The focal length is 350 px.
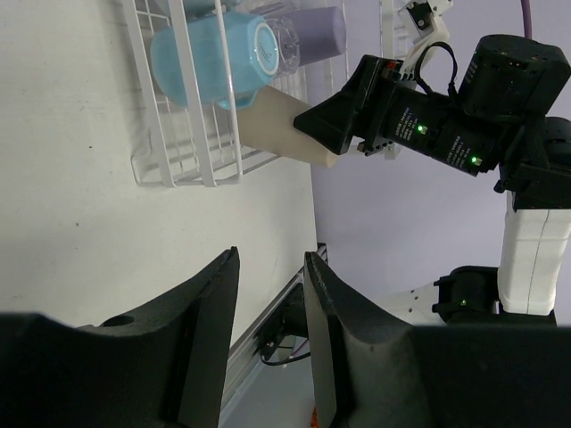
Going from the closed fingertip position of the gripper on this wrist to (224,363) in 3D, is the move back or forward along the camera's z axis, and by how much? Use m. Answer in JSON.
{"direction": "back", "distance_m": 0.030}

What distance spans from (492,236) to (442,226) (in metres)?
0.104

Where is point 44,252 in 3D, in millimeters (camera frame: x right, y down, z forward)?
(-211, 32, 303)

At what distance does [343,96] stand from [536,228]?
0.797 feet

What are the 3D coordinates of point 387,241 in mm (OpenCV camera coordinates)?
(264, 63, 890)

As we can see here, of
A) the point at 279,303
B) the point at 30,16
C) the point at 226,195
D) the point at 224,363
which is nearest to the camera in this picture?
the point at 224,363

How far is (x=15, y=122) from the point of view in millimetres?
280

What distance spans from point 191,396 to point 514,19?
826 mm

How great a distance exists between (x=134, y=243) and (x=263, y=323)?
0.345 m

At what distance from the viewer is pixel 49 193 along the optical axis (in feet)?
1.001

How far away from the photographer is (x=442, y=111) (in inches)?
12.89

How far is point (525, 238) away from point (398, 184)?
0.469 metres

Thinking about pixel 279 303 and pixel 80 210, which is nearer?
pixel 80 210

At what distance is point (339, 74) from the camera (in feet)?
2.636

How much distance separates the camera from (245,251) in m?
0.602

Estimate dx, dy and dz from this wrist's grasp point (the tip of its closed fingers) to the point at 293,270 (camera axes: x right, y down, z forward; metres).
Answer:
(0.026, 0.104, 0.637)

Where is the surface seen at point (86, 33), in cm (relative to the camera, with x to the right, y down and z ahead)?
(-18.9, -17.5, 33.0)

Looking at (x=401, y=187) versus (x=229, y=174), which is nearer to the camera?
(x=229, y=174)

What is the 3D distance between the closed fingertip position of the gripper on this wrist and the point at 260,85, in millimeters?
240

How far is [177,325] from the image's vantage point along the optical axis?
7.1cm

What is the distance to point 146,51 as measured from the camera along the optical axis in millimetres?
388

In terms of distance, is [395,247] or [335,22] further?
[395,247]

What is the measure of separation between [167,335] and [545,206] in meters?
0.388

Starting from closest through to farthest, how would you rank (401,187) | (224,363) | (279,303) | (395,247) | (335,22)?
(224,363) < (335,22) < (279,303) < (401,187) < (395,247)

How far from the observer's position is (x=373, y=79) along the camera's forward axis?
331 mm

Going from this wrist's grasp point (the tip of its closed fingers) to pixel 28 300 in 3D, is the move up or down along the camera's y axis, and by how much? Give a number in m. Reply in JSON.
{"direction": "down", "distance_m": 0.054}

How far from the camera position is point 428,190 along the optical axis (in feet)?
2.639
